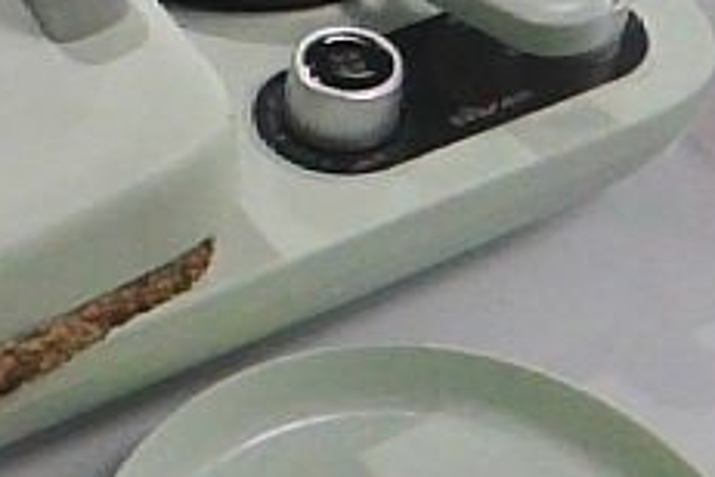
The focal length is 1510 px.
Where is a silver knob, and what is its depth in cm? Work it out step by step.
Pixel: (342, 88)
Opposite edges: (345, 26), (345, 150)
Apparent size = 150 - 26 = 124 px
True size ≈ 3.8 cm
Depth = focal length × true size / apparent size = 1510 × 3.8 / 124 = 46.3 cm
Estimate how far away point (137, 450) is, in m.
0.416
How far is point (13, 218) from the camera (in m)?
0.358
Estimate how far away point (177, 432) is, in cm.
42.3
